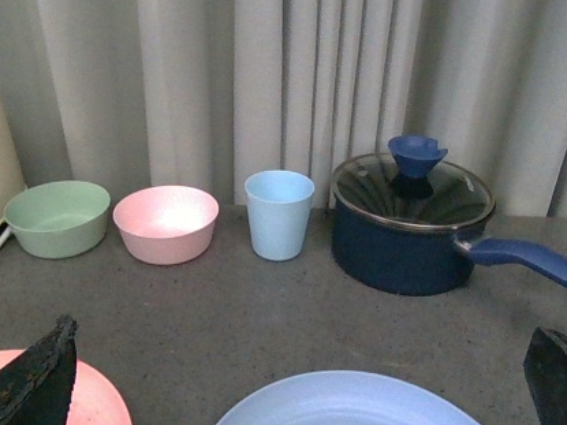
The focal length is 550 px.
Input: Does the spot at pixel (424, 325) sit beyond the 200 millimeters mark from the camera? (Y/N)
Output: Y.
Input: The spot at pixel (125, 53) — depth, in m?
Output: Measured from the camera, the spot at pixel (125, 53) is 0.638 meters away.
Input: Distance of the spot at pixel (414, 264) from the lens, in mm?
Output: Along the camera's viewing axis, the spot at pixel (414, 264) is 540 millimeters out.
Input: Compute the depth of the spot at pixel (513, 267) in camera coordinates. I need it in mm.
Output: Seen from the camera, the spot at pixel (513, 267) lies at a depth of 610 millimeters.
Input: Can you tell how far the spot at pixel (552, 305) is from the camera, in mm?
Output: The camera is separated from the spot at pixel (552, 305) by 559 millimeters.
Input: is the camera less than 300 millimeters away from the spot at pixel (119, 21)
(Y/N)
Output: N.
